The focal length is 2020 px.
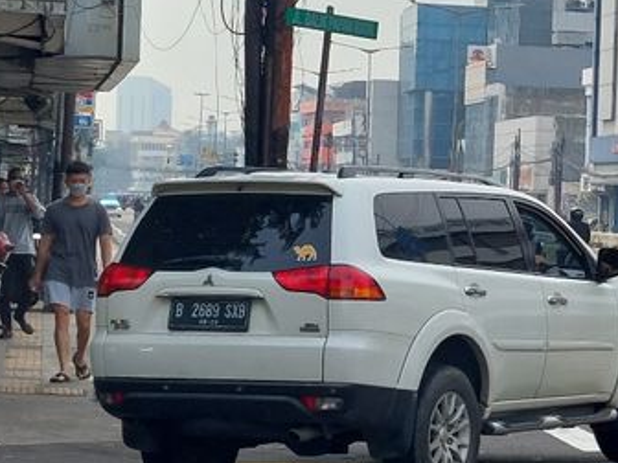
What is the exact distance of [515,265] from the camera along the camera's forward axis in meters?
11.7

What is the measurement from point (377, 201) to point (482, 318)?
38.7 inches

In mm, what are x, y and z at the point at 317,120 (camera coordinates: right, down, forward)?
(84, -1124, 20391)

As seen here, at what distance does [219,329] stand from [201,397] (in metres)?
0.36

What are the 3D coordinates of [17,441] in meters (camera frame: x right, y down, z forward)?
(-2.04, 1.47, 14.25)

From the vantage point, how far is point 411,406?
10.3 metres

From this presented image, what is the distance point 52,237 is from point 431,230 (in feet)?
23.2

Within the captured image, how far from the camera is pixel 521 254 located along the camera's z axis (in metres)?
11.8

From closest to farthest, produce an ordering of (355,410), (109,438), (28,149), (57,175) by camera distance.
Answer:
(355,410) → (109,438) → (57,175) → (28,149)

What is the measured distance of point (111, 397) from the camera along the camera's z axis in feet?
35.2

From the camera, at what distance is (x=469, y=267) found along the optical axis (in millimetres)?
11201

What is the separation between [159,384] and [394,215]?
1.53 m

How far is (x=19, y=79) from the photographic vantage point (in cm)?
2319

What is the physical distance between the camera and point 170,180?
1081 centimetres

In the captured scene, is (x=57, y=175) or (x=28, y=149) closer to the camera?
(x=57, y=175)

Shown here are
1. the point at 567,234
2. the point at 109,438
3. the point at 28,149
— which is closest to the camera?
the point at 567,234

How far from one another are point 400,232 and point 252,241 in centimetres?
79

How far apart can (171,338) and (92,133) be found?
5802cm

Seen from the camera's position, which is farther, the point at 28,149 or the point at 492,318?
the point at 28,149

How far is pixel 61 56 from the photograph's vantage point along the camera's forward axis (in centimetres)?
1958

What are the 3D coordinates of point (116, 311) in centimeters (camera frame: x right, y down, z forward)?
(-101, 42, 1074)

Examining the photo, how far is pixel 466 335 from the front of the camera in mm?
10898

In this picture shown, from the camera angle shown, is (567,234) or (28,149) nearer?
(567,234)
